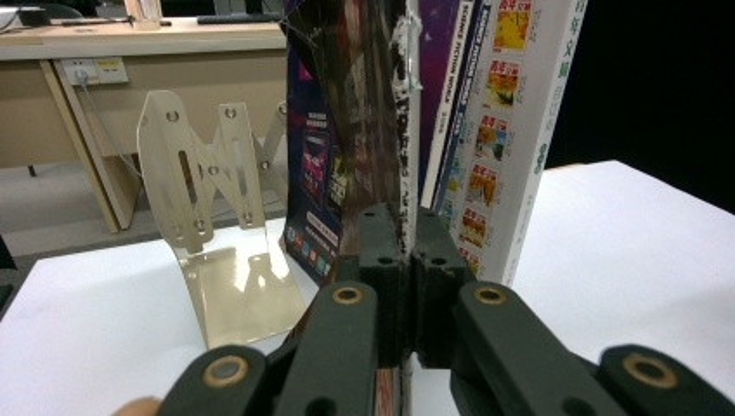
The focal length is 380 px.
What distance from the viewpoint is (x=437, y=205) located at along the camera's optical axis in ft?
0.764

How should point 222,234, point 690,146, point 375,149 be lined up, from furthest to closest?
1. point 690,146
2. point 222,234
3. point 375,149

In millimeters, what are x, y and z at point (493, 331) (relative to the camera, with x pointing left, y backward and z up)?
(-21, -61, -20)

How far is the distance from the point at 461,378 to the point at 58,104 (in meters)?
1.639

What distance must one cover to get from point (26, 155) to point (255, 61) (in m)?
0.865

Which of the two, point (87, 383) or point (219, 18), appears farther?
point (219, 18)

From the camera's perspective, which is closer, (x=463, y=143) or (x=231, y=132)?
(x=463, y=143)

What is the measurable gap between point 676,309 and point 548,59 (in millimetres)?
279

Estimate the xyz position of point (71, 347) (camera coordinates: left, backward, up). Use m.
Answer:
(0.234, -0.296, -0.110)

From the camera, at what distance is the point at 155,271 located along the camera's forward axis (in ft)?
1.233

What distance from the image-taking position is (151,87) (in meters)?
1.345

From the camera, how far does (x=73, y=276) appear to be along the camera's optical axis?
36.6 cm

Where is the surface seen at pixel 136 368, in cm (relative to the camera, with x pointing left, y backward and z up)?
(17.4, -28.1, -12.0)

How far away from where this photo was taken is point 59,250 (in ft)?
4.795

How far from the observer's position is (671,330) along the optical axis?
0.319 metres

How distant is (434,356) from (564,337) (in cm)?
28.0

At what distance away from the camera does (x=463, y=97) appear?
20.5 centimetres

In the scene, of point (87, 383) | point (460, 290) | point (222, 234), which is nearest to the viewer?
point (460, 290)

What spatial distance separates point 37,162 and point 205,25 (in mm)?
793

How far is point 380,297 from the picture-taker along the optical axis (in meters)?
0.081

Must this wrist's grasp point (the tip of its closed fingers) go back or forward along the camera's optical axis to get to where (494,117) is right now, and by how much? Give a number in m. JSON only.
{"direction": "forward", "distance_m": 0.142}

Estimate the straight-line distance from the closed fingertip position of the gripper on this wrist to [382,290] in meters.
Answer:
0.035

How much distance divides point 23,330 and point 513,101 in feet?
1.382

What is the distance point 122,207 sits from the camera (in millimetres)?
1552

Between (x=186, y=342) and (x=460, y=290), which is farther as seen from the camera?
(x=186, y=342)

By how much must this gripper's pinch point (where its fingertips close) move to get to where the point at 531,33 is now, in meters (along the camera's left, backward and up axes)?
(-0.087, -0.107, 0.111)

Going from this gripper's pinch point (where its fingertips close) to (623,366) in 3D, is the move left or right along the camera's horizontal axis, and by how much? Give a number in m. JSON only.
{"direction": "right", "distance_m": 0.028}
